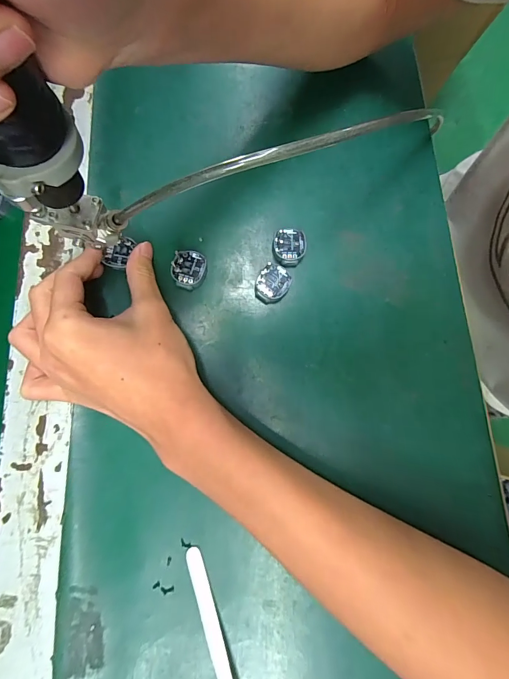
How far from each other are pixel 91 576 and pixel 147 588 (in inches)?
1.40

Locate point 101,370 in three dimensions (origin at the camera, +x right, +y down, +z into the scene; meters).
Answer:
(-0.088, 0.014, 0.207)

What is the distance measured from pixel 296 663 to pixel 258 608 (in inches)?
1.40

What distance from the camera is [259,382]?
0.268 metres

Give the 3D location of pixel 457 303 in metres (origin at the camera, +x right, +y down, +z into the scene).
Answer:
(0.156, -0.032, 0.276)

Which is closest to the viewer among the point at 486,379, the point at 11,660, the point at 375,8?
the point at 375,8

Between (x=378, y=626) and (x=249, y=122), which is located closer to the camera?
(x=378, y=626)

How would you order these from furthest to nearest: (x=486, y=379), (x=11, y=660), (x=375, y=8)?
(x=486, y=379), (x=11, y=660), (x=375, y=8)

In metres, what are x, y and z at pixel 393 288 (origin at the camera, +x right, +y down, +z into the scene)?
(0.107, -0.044, 0.273)

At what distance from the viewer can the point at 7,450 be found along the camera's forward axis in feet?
0.849

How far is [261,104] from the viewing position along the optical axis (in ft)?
0.893

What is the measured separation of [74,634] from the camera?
25.1cm

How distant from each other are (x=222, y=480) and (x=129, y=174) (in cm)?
23.1

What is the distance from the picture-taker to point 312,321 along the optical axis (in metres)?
0.271

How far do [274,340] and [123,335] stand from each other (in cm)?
10.9

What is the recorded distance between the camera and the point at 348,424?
0.882 feet

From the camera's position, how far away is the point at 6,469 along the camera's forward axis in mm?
259

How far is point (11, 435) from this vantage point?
0.259 metres

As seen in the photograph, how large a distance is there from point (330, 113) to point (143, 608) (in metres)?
0.387

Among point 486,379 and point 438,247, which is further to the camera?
point 486,379

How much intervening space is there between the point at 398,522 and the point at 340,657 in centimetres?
9.1

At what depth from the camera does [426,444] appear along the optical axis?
0.270 m
